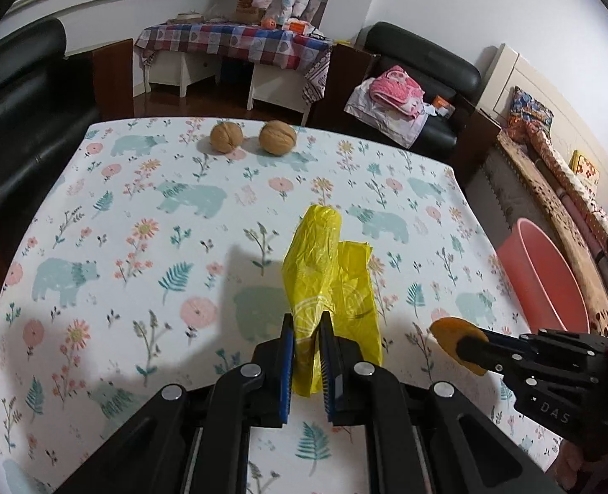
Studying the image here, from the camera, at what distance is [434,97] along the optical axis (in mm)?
1224

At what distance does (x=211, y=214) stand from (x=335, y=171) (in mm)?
142

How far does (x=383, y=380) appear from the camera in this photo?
70mm

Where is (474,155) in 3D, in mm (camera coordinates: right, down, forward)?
(865, -478, 1049)

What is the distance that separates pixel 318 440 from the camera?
0.367 feet

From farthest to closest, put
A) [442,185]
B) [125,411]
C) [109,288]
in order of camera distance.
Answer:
[442,185], [109,288], [125,411]

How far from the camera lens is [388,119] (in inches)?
41.85

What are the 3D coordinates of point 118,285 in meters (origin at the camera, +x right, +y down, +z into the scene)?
(-0.122, 0.024, 0.136)

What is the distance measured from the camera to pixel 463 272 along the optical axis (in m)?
0.227

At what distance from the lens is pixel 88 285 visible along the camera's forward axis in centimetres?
12.8

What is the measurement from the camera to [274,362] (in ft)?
0.281

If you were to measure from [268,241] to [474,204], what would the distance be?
1.270 metres

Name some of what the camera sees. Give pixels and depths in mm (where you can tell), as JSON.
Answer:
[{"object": "crumpled yellow plastic bag", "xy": [327, 274], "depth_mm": 123}, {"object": "pink bin", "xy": [540, 278]}, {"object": "orange peel", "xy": [450, 331], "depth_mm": 147}, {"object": "table", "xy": [101, 224], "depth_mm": 158}]

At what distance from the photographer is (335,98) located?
3.719 ft

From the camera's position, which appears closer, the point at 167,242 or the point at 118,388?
the point at 118,388

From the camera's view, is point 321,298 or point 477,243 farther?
point 477,243

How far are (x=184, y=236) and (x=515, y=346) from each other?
0.804ft

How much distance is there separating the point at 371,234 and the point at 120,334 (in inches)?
8.20
